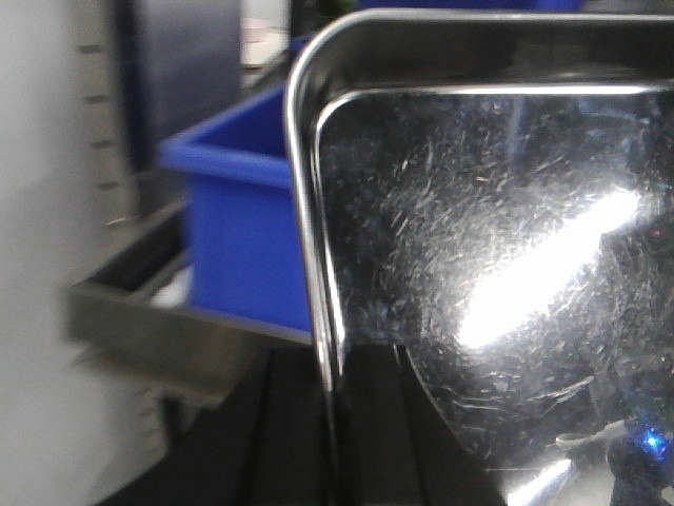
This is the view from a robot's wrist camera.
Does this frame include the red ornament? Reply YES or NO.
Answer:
NO
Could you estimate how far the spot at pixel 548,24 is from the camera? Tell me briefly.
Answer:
Along the camera's viewing axis, the spot at pixel 548,24 is 15.4 cm out.
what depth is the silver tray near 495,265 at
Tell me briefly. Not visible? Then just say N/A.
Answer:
The camera sees the silver tray near 495,265 at a depth of 15.5 cm.
